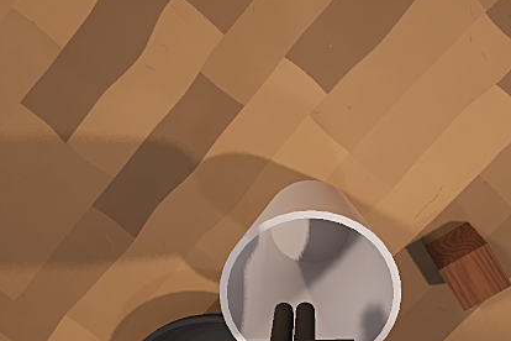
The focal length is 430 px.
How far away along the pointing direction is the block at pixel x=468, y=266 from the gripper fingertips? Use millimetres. About 77 millimetres.
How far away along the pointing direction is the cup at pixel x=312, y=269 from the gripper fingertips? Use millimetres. About 93 millimetres.
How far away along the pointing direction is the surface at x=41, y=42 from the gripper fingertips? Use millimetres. About 107 millimetres.
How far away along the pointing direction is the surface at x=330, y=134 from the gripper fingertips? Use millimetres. About 107 millimetres.
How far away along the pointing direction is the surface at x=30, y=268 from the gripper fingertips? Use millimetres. About 101 millimetres.
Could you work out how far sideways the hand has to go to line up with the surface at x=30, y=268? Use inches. 6.4 inches to the left.
